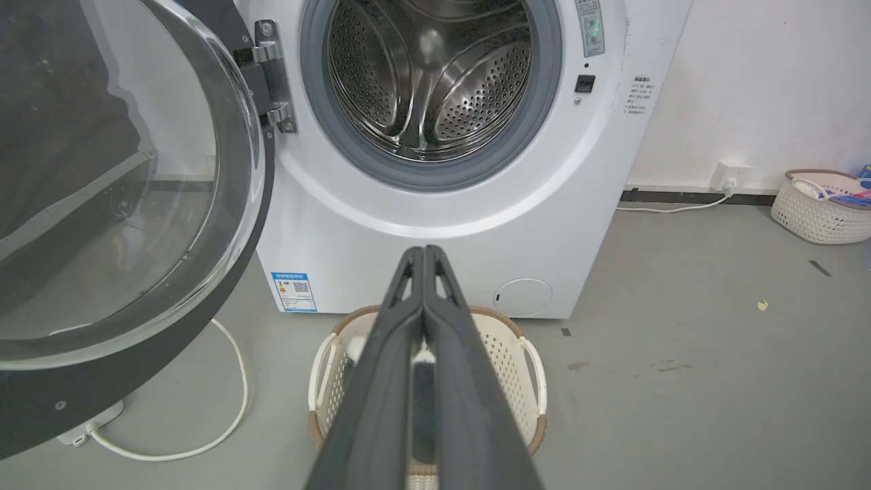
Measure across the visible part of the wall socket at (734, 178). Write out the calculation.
Real span ≈ 11.2 cm
Endpoints: (714, 169), (745, 183)
Span in the image = √((745 − 714)² + (183 − 169)²) = 34 px
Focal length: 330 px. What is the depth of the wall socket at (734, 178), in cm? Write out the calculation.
Distance = focal length × real span ÷ span in the image = 330 × 11.2 ÷ 34 = 108.7 cm
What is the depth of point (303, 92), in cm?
45.1
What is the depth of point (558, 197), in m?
0.51
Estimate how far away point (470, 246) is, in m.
0.57
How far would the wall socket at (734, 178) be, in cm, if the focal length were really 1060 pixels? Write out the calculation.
Distance = focal length × real span ÷ span in the image = 1060 × 11.2 ÷ 34 = 349.2 cm
